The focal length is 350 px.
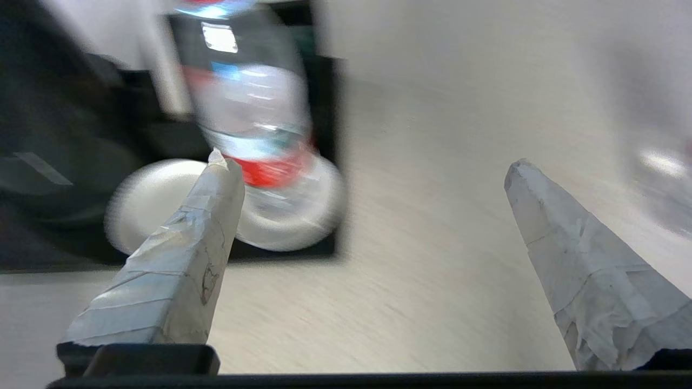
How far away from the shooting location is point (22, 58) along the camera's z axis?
21.2 centimetres

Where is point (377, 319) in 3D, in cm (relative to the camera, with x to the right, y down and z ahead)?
(2.3, 9.2, 26.4)

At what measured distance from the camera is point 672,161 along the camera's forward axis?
32.4cm

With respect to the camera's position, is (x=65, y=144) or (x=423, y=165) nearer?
(x=65, y=144)

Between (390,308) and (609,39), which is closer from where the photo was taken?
(390,308)

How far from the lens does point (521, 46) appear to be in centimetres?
41.8

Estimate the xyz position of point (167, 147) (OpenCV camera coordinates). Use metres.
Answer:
(-0.163, -0.046, 0.313)

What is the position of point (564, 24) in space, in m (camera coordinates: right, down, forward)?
(0.275, -0.221, 0.435)

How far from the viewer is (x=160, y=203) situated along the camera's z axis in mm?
315

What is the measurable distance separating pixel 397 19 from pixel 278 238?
33.8 centimetres

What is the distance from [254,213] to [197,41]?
6.39 inches

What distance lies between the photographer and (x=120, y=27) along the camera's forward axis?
47.0cm

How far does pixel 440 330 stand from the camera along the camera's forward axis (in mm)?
258

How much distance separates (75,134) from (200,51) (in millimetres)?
122

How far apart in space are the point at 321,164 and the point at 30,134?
0.688 ft

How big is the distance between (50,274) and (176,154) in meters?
0.143

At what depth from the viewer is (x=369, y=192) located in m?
0.323

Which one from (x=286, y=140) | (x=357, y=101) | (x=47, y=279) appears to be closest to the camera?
(x=286, y=140)

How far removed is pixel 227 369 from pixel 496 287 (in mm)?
212

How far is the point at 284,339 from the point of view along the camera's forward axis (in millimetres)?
260

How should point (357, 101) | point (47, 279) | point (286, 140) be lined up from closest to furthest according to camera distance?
1. point (286, 140)
2. point (47, 279)
3. point (357, 101)

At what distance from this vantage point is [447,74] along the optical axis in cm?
39.9
